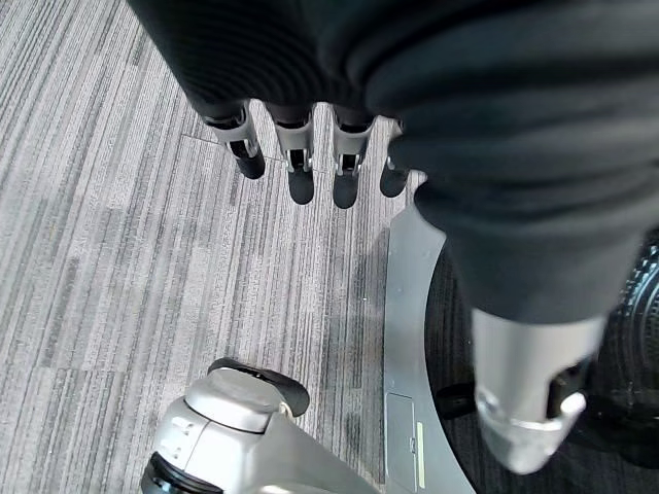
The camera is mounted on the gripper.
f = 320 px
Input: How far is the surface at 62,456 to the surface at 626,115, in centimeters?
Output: 65.8 centimeters.
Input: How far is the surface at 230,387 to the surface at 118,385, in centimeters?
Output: 32.2 centimeters.
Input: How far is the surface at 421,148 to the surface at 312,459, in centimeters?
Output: 25.8 centimeters.
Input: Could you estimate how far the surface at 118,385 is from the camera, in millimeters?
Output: 493 millimeters.
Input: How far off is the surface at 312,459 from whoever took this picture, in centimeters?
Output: 25.2 centimeters.
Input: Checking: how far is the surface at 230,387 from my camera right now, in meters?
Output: 0.288 meters.
